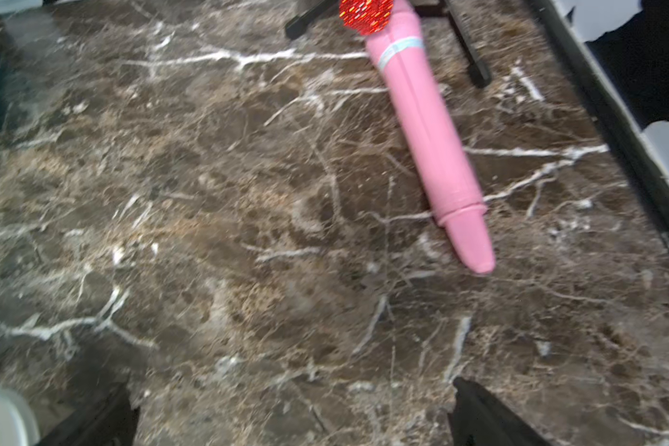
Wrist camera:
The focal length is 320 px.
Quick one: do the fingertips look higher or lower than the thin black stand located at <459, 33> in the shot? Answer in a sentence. The fingertips are lower in the shot.
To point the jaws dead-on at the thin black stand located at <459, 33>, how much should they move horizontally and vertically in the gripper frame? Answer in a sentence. Aligning the claw with the thin black stand located at <459, 33> in the end effector's frame takes 5.6 inches to the right and 3.6 inches up.
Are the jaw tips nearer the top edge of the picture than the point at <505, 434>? Yes.
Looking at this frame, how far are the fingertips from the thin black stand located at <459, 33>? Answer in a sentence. Measured at the fingertips, my distance to the thin black stand located at <459, 33> is 11.6 inches.
